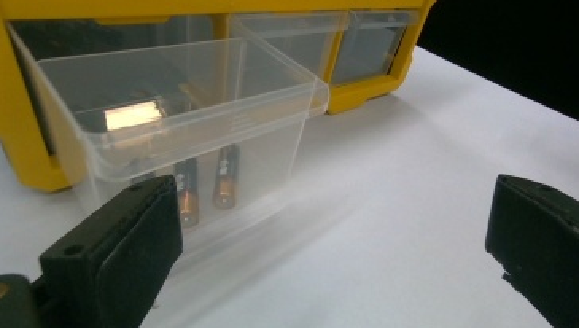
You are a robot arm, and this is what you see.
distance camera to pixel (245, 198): 21.7cm.
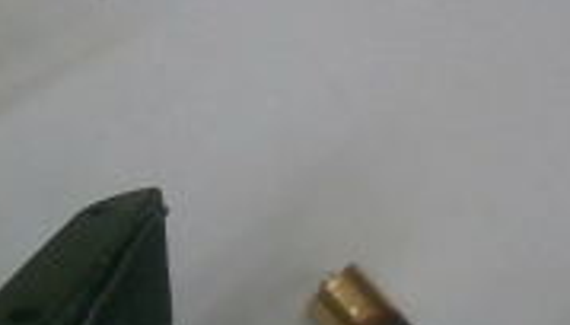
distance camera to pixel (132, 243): 8.7cm.
